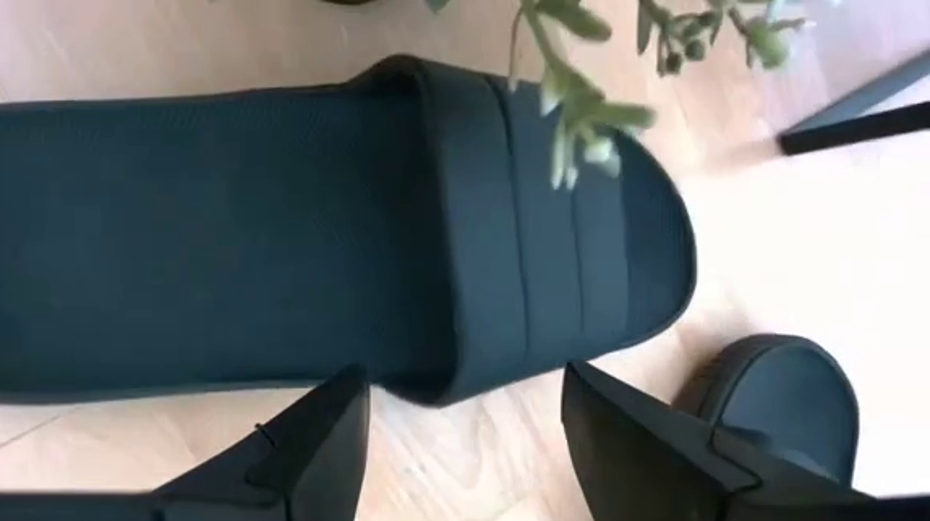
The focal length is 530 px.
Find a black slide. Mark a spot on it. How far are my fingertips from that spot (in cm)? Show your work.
Where the fingertips would meet: pixel (464, 383), depth ≈ 10.9 cm
Black slide: pixel (251, 237), depth ≈ 16.0 cm
Forward = object depth - fingertip depth = 16.0 - 10.9 = 5.1 cm
Right of the fingertips ≈ -6.0 cm
Down from the fingertips ≈ -3.6 cm
Total distance = √(forward² + right² + down²) = √(5.1² + (-6.0)² + (-3.6)²) = 8.7 cm
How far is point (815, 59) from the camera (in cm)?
27.5
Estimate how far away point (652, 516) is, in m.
0.072
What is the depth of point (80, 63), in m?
0.160
